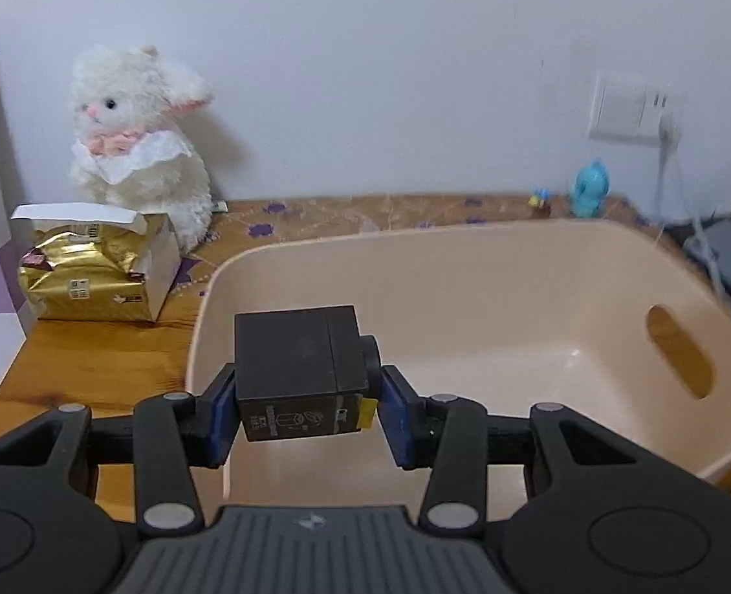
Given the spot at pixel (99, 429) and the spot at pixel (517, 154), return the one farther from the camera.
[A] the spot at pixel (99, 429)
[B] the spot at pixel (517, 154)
[B] the spot at pixel (517, 154)
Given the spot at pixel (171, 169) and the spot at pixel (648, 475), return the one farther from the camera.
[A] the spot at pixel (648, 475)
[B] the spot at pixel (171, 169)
[B] the spot at pixel (171, 169)
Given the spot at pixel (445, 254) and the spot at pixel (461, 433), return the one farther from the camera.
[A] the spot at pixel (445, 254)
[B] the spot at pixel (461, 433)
[A] the spot at pixel (445, 254)
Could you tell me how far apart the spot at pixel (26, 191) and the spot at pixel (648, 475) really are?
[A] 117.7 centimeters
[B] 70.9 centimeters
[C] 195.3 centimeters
[B] 70.9 centimeters
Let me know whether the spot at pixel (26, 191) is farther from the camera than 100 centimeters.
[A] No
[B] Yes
[A] No
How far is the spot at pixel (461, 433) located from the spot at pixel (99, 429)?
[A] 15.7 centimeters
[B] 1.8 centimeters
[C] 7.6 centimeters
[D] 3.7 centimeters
[C] 7.6 centimeters
